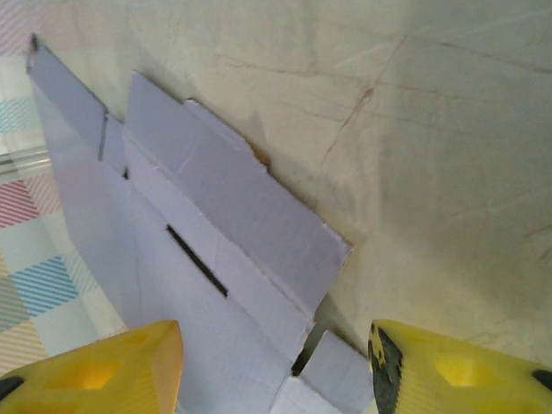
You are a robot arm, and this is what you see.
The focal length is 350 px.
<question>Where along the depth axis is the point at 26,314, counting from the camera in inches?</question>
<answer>23.0 inches.</answer>
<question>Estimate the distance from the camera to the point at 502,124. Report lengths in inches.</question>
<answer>2.6 inches.</answer>
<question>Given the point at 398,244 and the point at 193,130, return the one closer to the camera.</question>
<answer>The point at 398,244.</answer>
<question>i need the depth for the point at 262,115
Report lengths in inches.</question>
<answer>4.3 inches.</answer>
